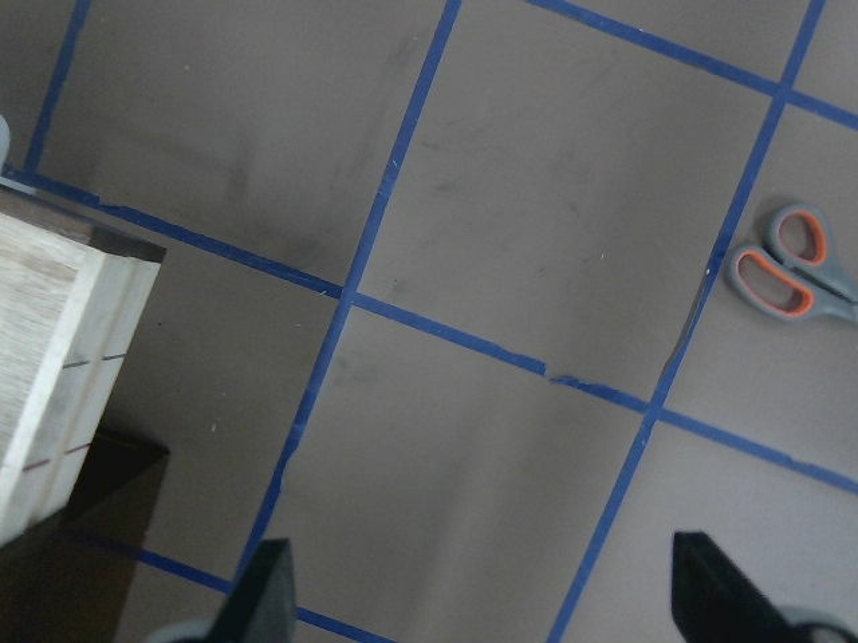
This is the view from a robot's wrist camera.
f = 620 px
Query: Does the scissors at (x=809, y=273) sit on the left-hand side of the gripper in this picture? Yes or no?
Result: No
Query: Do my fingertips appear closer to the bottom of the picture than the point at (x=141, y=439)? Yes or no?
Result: Yes
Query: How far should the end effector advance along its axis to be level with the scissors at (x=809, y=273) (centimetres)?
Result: 28.2
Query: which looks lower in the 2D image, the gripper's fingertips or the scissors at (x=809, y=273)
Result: The gripper's fingertips
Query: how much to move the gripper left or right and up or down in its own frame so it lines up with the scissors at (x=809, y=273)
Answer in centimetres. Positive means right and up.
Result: [24.8, 6.4]
